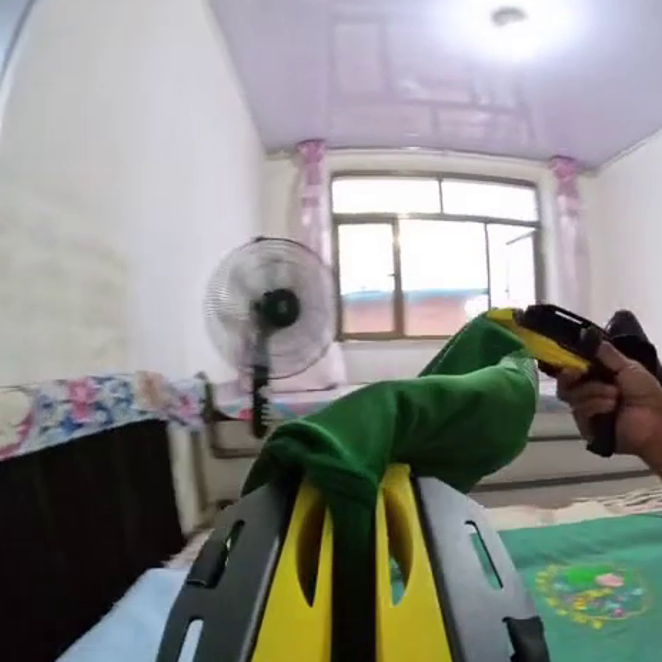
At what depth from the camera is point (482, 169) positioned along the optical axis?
435.4 cm

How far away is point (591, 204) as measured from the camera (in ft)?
13.628

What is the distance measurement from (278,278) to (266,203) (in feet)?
9.803

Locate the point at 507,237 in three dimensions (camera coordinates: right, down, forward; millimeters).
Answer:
(1913, -1148, 4327)

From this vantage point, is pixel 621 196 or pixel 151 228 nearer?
pixel 151 228

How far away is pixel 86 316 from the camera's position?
1.186m

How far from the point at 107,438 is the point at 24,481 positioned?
0.326 meters

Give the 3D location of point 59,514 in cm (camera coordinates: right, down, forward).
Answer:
(-60.9, 34.4, 70.2)

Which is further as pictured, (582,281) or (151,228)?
(582,281)

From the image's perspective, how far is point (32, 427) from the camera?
2.242ft

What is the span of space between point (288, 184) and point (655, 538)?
4.245m

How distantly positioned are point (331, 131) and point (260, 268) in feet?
10.615

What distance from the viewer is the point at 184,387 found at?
1.564 metres

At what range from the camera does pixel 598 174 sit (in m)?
4.130

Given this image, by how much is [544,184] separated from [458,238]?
4.302ft

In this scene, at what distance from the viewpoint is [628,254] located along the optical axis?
3635 mm

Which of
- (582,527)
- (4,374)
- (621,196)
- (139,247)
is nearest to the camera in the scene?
(4,374)

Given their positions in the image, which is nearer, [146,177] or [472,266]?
[146,177]

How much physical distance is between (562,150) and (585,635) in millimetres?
4813

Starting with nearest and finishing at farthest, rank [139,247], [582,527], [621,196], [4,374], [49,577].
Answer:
[49,577] → [4,374] → [582,527] → [139,247] → [621,196]

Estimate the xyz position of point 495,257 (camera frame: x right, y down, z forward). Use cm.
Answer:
(176.9, -89.4, 429.9)

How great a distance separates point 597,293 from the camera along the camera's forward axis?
4.099 meters

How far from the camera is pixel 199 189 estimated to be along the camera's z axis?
92.89 inches
